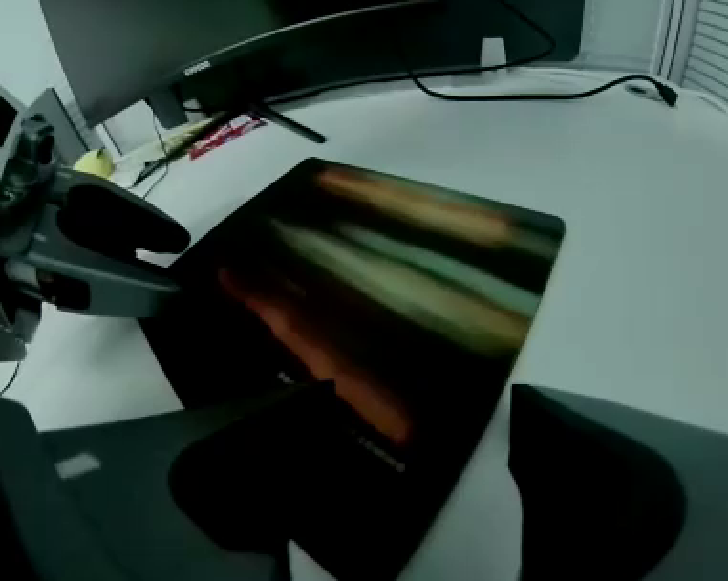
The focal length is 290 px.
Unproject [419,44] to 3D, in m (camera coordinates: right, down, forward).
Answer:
(0.064, -0.348, 0.319)

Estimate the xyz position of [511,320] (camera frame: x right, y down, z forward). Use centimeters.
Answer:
(6.7, 1.5, 12.3)

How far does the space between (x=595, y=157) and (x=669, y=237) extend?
0.318 feet

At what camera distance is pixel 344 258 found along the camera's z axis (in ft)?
0.580

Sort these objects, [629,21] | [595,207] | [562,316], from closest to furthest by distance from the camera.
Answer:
[562,316]
[595,207]
[629,21]

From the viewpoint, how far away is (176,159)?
38.9cm

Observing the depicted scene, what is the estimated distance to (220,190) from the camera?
0.285 meters

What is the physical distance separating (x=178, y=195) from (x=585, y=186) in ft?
1.319

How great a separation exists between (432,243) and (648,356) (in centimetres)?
12.6

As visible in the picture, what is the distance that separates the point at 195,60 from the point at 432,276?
1.241ft

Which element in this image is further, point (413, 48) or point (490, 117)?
point (413, 48)

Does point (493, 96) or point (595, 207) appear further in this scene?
point (493, 96)

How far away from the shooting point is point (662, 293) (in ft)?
0.320

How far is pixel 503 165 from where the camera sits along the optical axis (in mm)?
191

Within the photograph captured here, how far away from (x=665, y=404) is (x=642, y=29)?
56.1 cm

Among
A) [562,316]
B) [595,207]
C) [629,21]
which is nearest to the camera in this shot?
[562,316]

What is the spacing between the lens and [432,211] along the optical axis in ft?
0.590

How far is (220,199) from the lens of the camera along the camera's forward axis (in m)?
0.272

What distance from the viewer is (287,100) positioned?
41.9cm

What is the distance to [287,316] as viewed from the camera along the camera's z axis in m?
0.164

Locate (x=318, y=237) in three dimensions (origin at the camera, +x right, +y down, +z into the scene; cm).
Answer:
(-3.1, -3.5, 19.5)

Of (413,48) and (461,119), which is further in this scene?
(413,48)
